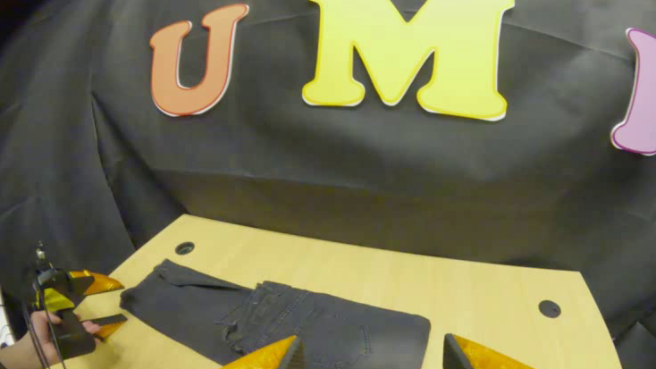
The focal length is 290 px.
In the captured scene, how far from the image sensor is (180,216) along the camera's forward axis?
0.826 metres

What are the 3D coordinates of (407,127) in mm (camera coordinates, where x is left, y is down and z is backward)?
(-139, -119, -494)

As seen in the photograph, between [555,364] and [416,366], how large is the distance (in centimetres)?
26.7

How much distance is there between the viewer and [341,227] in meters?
0.658

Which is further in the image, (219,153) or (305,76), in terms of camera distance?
(219,153)

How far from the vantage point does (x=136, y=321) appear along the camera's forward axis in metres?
0.435

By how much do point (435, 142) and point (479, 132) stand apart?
0.082m

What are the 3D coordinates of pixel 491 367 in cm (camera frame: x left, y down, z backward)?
(-6.7, 8.6, -8.3)

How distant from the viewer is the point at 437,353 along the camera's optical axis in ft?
1.209

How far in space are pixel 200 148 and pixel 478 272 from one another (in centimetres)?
74.4

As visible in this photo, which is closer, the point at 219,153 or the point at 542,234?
the point at 542,234

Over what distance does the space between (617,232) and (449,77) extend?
0.545 m

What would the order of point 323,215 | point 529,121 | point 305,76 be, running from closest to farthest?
1. point 529,121
2. point 305,76
3. point 323,215

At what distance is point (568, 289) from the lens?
0.448 meters

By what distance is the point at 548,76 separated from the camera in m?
0.359

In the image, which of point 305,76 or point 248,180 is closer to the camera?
point 305,76

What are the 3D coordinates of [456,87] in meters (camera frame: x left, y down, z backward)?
(-0.208, -0.197, -0.433)

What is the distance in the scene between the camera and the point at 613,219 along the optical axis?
39.2cm

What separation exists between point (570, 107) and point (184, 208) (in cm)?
99.4

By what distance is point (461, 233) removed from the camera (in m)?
0.556

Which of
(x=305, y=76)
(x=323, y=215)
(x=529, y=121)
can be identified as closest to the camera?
(x=529, y=121)

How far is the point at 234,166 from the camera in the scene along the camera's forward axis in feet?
2.190

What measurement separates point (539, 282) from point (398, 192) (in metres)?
0.411
